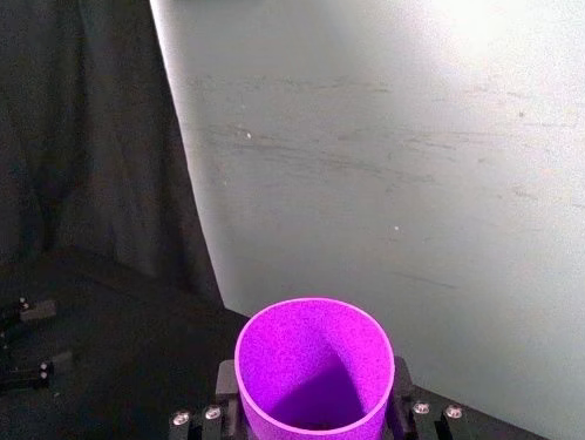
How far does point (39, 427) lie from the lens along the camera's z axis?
0.506 m

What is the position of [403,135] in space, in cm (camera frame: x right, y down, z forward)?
(17.6, -13.4, 73.1)

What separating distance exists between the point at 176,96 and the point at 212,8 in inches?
8.74

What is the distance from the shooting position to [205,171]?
103.8 cm

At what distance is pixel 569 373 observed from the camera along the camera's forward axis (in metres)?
0.721

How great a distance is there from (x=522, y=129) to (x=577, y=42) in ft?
0.396

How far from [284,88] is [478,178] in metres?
0.370

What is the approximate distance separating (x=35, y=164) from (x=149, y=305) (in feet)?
1.281

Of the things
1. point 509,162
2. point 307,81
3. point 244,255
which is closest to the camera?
point 509,162

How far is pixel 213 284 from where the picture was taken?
1.025 metres

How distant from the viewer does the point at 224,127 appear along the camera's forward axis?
95.6cm

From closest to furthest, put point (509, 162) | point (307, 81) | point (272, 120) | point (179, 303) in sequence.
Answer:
point (509, 162), point (179, 303), point (307, 81), point (272, 120)

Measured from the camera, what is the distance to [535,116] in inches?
24.14

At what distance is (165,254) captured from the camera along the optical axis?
3.346 ft

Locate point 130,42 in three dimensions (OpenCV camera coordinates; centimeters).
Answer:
(-31.9, -35.0, 89.0)

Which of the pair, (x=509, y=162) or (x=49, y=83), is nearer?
(x=509, y=162)

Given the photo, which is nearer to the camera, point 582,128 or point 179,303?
point 582,128

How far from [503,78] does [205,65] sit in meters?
0.565

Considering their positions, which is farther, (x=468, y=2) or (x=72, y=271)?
(x=72, y=271)

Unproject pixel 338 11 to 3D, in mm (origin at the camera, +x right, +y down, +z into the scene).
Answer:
(72, -329, 719)

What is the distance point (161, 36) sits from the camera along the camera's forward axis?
965mm

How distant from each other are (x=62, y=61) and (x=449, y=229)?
760mm

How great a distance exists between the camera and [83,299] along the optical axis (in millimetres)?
735
